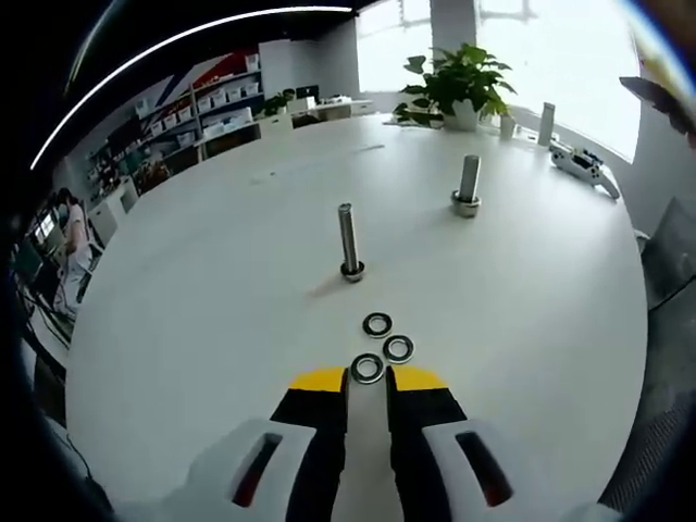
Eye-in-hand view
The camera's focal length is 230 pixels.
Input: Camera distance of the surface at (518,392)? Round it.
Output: 10 cm.
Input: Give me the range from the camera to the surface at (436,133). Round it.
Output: 61 cm.
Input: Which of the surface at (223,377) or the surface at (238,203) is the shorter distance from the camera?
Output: The surface at (223,377).
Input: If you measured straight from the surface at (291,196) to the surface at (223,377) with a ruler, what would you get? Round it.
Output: 25 cm.
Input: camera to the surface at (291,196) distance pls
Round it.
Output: 30 cm.
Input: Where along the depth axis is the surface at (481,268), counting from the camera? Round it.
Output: 18 cm.
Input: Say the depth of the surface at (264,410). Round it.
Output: 10 cm.
